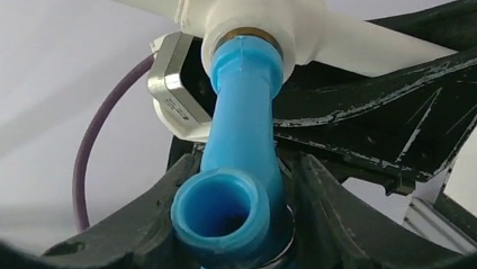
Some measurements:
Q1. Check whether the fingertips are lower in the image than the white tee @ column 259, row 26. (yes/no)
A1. yes

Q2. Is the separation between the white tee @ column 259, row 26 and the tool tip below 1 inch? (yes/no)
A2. no

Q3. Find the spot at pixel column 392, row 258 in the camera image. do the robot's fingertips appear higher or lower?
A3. higher

